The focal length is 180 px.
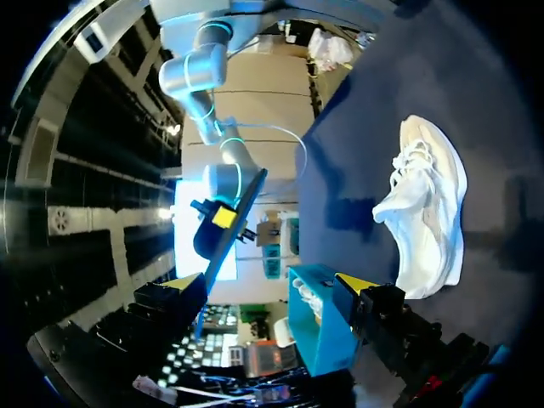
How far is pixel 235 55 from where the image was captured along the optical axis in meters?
2.037

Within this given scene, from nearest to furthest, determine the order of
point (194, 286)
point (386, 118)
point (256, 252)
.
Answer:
point (194, 286) < point (386, 118) < point (256, 252)

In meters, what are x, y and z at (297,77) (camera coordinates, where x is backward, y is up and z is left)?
(-2.225, 2.019, -0.426)

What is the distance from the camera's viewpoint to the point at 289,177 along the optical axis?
2.295 metres

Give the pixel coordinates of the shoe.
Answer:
(429,213)

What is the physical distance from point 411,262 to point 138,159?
20.368ft

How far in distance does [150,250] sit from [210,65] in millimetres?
6414

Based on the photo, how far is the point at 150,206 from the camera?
514.8cm

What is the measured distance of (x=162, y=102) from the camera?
15.976 ft

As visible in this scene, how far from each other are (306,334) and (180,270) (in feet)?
4.889

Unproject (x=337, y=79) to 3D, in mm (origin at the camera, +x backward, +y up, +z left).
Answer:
(-1674, 1576, -815)

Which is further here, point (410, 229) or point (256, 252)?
point (256, 252)

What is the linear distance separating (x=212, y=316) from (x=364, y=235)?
7.384 metres

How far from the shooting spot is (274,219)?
1.949 meters

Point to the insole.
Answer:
[228, 230]

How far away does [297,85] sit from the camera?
2232mm

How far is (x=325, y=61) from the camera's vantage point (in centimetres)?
163.0

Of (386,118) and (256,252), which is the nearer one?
(386,118)

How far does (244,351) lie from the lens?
2.343m
